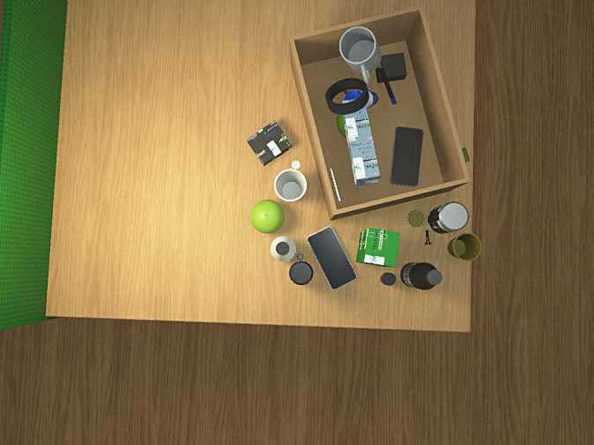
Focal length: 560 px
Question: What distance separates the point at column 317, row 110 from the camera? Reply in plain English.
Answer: Maybe 136 cm.

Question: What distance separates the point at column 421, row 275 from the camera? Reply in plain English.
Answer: Maybe 116 cm.

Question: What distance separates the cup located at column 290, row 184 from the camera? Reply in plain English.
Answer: Maybe 135 cm.

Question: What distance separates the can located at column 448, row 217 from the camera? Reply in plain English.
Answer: Maybe 122 cm.

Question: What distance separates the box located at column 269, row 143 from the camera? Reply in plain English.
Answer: Maybe 133 cm.

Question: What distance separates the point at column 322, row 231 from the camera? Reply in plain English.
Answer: Maybe 134 cm.

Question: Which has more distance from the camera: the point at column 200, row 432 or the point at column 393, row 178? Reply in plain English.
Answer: The point at column 200, row 432 lies farther out.

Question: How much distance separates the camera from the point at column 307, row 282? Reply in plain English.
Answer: Looks like 121 cm.

